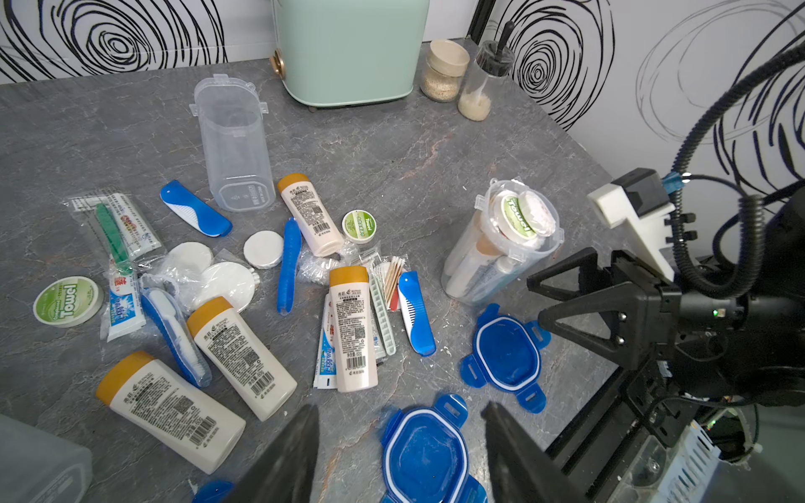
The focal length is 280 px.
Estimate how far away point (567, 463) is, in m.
0.304
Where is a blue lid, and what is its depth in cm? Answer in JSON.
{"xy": [429, 453], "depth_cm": 27.9}
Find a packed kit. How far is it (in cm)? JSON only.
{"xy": [518, 216], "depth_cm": 25.9}
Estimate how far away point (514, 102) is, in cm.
63.3
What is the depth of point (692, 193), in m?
0.527
